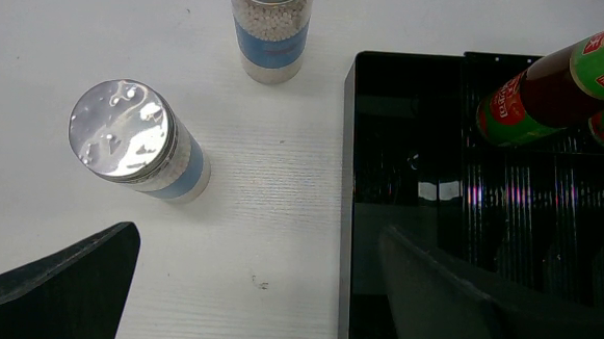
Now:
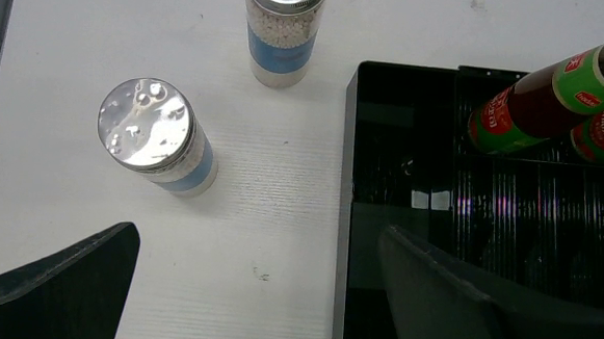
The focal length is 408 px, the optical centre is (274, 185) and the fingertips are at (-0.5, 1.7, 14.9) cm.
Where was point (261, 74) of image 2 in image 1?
[252, 70]
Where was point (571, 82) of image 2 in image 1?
[591, 65]
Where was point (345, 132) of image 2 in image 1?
[344, 128]
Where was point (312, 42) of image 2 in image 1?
[304, 33]
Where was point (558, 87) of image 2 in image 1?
[577, 71]
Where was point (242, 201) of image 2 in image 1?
[237, 205]
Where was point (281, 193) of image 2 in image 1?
[278, 196]
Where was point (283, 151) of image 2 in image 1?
[279, 151]
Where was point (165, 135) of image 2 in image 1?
[142, 142]
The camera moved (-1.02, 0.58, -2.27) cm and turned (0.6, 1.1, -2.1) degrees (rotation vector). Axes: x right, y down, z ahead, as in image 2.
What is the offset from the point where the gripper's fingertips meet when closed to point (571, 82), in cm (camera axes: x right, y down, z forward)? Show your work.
Same point in image 1: (591, 65)
Lens distortion: small
With the camera's turn undone = (591, 65) rotated by (-0.6, -1.1, 2.1) degrees = (582, 83)
Disparity in x = 582 - 571 = 11 px
Pixels from centre = 582 - 274 = 308 px
Depth = (focal length * move right - pixels from centre * move ahead) / disparity = (408 * (-1.02) - 308 * (-2.27)) / 11 = (-416.16 - (-699.16)) / 11 = 283 / 11 = 25.7 cm
Right of the camera ~ 19.0 cm
Down from the camera ~ -6.6 cm
From the fingertips = (right, down, depth) - fingertips = (19.0, -6.6, 25.7) - (-0.5, 1.7, 14.9) = (19.5, -8.3, 10.8) cm
Between the fingers? no
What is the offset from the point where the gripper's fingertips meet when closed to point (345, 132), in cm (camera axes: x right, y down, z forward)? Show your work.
Same point in image 1: (344, 128)
Lens distortion: small
With the camera's turn undone = (344, 128) rotated by (-0.6, -1.1, 2.1) degrees = (338, 135)
Disparity in x = 338 - 345 = -7 px, too small to triangulate
Depth by eye ~ 39.0 cm
Right of the camera = (x - centre x) * depth / focal length = (345 - 274) * 39.0 / 408 = 6.8 cm
Down from the camera = (y - centre y) * depth / focal length = (132 - 185) * 39.0 / 408 = -5.1 cm
From the fingertips = (right, down, depth) - fingertips = (6.8, -5.1, 39.0) - (-0.5, 1.7, 14.9) = (7.3, -6.8, 24.1) cm
Between the fingers? no
